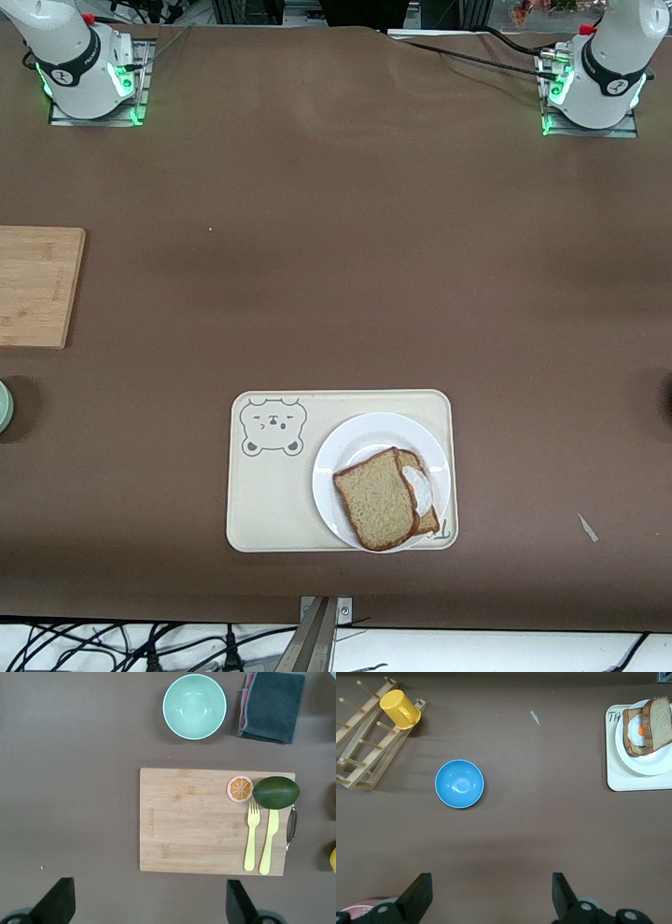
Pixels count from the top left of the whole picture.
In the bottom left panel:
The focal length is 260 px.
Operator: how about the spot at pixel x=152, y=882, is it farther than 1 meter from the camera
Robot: No
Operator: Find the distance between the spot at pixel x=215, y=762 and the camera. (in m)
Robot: I'd estimate 0.553 meters.
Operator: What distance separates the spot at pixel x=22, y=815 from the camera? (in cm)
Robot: It's 59.9 centimeters away.
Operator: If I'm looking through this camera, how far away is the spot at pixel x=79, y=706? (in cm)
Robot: 54.2 centimeters from the camera.
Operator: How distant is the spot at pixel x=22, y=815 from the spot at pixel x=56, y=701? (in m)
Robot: Best guess: 0.270 meters.
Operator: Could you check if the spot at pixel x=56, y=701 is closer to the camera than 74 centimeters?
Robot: Yes
